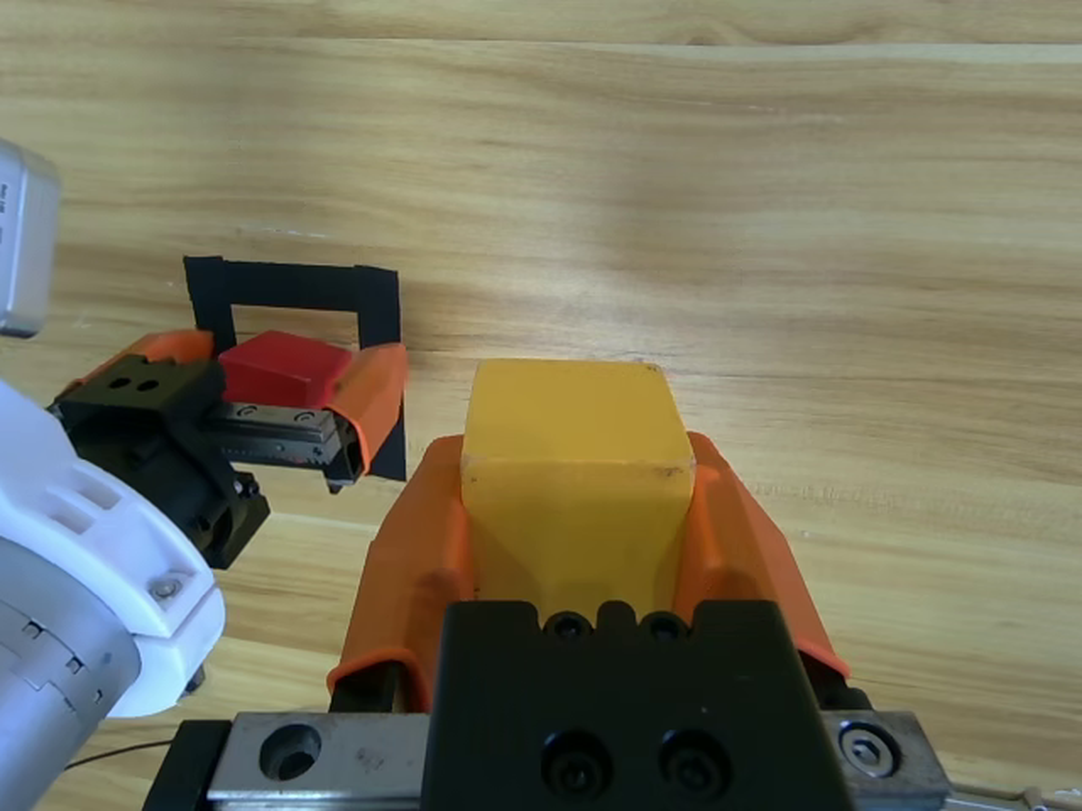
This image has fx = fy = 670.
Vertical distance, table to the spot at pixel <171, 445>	117 millimeters
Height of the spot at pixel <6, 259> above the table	148 millimeters
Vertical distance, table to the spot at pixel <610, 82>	0 millimeters
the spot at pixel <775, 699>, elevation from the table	214 millimeters
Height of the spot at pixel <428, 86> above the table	0 millimeters
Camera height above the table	270 millimeters
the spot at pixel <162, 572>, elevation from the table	154 millimeters
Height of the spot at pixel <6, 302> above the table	150 millimeters
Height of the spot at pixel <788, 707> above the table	215 millimeters
